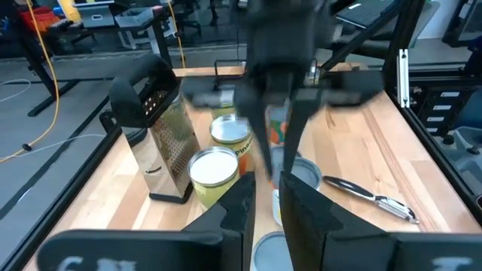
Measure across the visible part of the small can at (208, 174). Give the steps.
Actual size ≈ 7.1 cm
Opposite edges: (194, 188), (232, 151)
Size in the image = √((232 - 194)² + (188 - 151)²) = 53 px
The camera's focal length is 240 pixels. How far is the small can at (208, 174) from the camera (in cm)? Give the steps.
Depth = focal length × actual size / size in the image = 240 × 7.1 / 53 = 32.2 cm
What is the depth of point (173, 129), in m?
0.41
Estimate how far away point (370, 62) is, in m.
0.84
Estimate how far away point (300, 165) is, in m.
0.34
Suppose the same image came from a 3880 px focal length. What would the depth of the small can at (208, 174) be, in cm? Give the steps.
Depth = focal length × actual size / size in the image = 3880 × 7.1 / 53 = 519.8 cm
